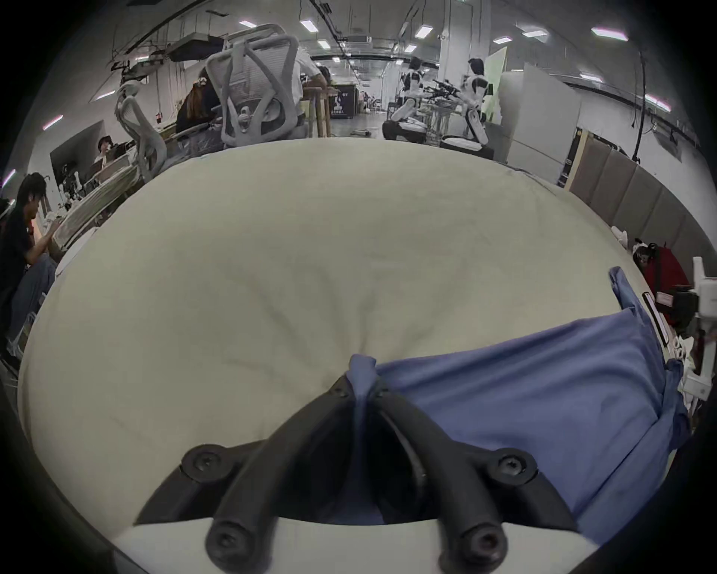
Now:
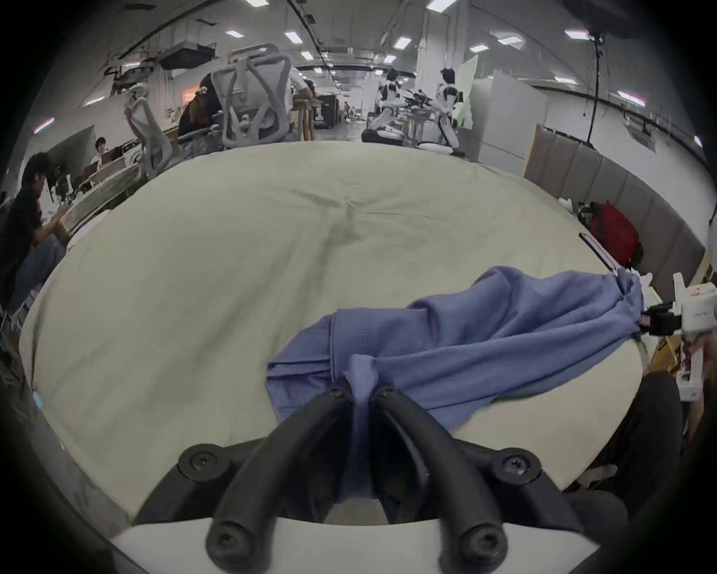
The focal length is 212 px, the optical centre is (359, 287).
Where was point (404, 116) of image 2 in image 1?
[427, 108]
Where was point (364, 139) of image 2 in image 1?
[385, 132]
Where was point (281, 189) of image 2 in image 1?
[235, 271]
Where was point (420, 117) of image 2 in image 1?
[445, 109]
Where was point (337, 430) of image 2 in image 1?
on the gripper
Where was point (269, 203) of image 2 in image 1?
[204, 329]
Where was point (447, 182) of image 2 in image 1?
[520, 229]
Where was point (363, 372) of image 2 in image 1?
moved
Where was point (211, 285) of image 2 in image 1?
out of view
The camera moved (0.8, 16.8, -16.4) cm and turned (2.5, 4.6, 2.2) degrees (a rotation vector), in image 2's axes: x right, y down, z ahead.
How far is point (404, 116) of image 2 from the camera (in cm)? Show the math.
Match in image 1: (427, 108)
Lens distortion: too large to triangulate
Depth by eye ≈ 289.2 cm
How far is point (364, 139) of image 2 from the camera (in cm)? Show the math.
Match in image 1: (385, 132)
Lens distortion: too large to triangulate
Depth by eye ≈ 303.8 cm
